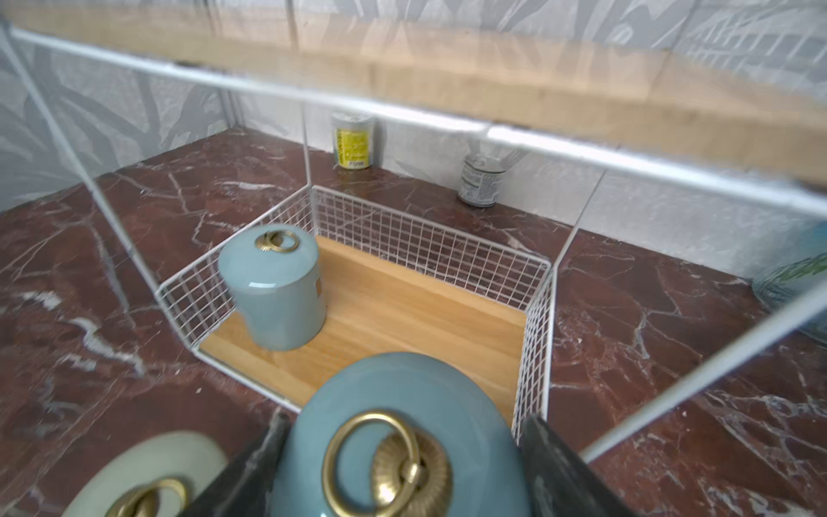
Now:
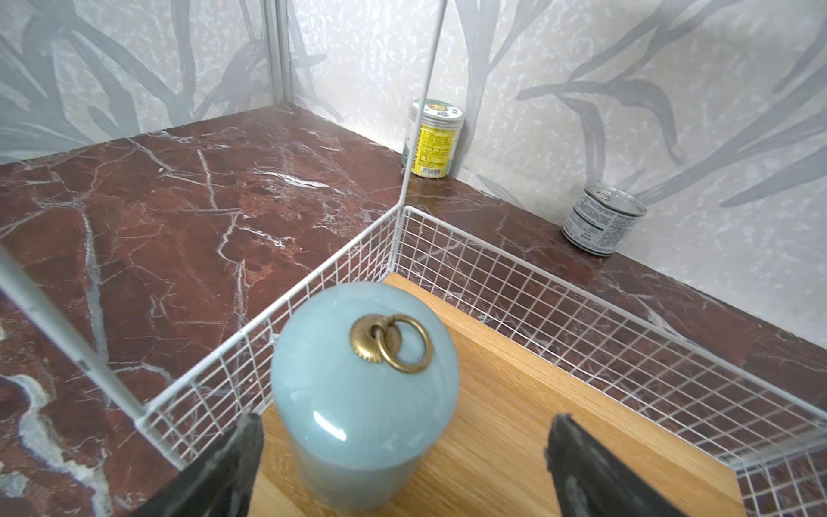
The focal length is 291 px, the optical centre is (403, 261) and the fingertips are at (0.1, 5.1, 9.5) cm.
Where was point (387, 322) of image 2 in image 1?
[272, 233]
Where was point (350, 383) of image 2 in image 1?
[256, 260]
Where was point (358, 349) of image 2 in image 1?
[259, 247]
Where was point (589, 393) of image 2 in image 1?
[449, 288]
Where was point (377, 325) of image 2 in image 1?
[266, 235]
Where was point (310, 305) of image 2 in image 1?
[236, 238]
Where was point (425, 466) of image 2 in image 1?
[327, 328]
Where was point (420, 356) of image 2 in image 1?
[293, 244]
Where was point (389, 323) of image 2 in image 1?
[274, 234]
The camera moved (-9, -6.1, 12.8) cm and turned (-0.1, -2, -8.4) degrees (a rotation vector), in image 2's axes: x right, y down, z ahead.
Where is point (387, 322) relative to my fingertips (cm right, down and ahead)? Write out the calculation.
Match in image 1: (272, 233)
Lens distortion: small, but non-square pixels can throw off triangulation
Depth by eye: about 12.3 cm
Right of the camera: about -0.7 cm
Down from the camera: about 2.4 cm
From the fingertips = (right, down, depth) - fingertips = (-0.7, 2.4, 12.3) - (0.1, 5.1, 9.5) = (-0.8, -2.7, 2.8) cm
Between the fingers? no
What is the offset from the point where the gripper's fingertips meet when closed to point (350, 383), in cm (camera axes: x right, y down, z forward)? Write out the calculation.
Match in image 1: (256, 260)
Lens distortion: small
Without the rotation = (256, 260) rotated by (0.1, 2, 8.4) degrees = (270, 239)
Disparity in y = 239 - 383 = -144 px
Pixels from centre = 239 - 261 = -22 px
Depth = (focal length * move down - pixels from centre * move ahead) / disparity = (291 * (-6.1) - (-22) * 12.8) / (-144) = (-1775.1 - (-281.6)) / (-144) = -1493.5 / (-144) = 10.4 cm
Right of the camera: about -1.9 cm
Down from the camera: about 4.1 cm
From the fingertips = (right, down, depth) - fingertips = (-1.9, 4.1, 10.4) - (0.1, 5.1, 9.5) = (-2.0, -1.0, 0.9) cm
Between the fingers? maybe
